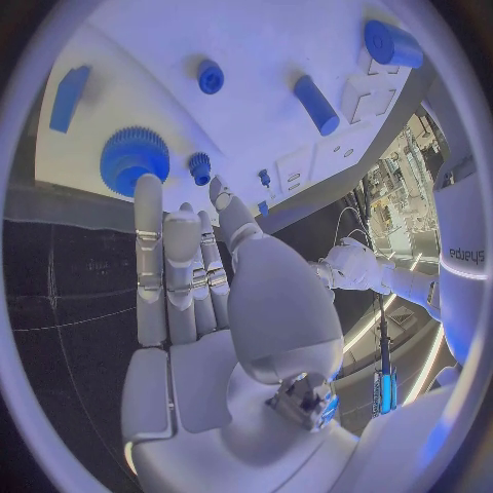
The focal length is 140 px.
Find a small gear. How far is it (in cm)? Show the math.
Position in the image: (199, 165)
Edges: (196, 153), (204, 183)
Size in pixels = √((204 - 196)² + (183 - 153)²) = 31 px
Physical size ≈ 2.7 cm
Depth = focal length × physical size / size in pixels = 140 × 2.7 / 31 = 12.2 cm
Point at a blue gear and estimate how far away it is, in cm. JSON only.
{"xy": [134, 158], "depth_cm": 7.5}
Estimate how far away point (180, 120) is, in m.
0.083
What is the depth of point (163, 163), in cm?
9.9
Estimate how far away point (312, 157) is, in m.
0.192
